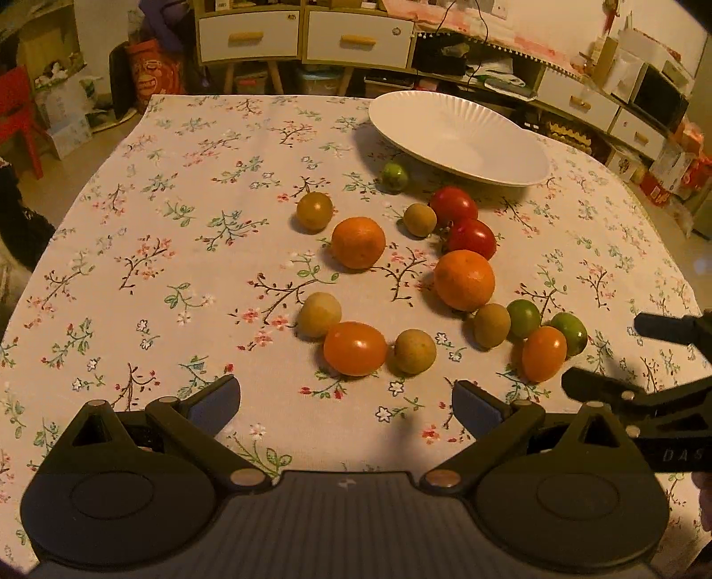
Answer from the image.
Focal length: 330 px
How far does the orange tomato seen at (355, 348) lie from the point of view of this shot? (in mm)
The camera is 177mm from the orange tomato seen at (355, 348).
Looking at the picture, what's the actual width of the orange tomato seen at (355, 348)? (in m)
Approximately 0.036m.
